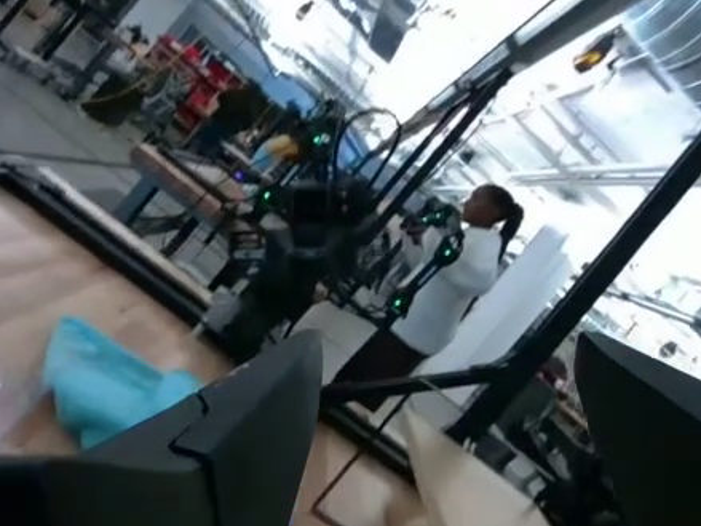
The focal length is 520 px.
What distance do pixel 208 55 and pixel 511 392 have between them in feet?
16.29

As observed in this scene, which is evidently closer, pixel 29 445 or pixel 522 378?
pixel 29 445

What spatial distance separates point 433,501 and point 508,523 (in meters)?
0.12

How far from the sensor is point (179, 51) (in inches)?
197.24

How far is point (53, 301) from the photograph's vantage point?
574 millimetres

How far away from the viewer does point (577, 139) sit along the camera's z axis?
4222mm

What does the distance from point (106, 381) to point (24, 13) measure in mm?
6074

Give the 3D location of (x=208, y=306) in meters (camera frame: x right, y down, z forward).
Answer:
(-0.214, 0.066, 0.820)

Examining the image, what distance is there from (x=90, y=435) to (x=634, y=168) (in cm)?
426.2

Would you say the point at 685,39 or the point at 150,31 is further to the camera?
the point at 150,31

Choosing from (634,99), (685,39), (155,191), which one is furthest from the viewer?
(634,99)

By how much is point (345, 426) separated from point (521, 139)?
4.30 metres

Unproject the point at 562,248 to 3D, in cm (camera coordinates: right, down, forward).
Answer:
(158.5, -10.8, 370.2)

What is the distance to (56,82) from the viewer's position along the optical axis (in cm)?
523.3

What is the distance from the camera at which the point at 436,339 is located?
7.644 ft

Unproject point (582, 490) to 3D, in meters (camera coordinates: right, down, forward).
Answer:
(0.392, 0.386, 0.831)

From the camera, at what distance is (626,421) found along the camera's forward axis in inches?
3.09

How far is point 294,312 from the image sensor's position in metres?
0.78

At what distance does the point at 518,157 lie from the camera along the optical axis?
4571 millimetres

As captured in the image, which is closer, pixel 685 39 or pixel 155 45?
pixel 685 39

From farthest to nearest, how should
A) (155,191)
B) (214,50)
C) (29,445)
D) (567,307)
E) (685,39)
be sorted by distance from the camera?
(214,50), (685,39), (155,191), (567,307), (29,445)

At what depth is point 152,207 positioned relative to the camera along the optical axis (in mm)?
1904

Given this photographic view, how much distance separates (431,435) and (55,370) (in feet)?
1.10
